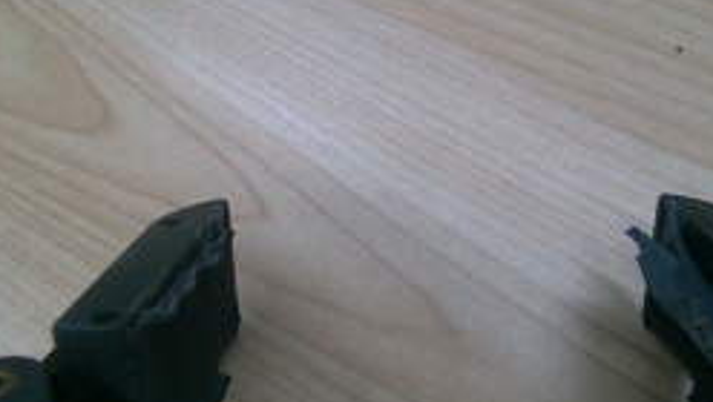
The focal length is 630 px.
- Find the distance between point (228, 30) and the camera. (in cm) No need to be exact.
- 14 centimetres
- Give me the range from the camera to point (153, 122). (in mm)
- 127 millimetres
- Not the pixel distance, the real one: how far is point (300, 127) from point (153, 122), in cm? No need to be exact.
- 3 centimetres
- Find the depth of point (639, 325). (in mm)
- 103 millimetres
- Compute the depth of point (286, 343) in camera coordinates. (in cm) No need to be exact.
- 10 centimetres
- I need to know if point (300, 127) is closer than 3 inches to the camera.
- No
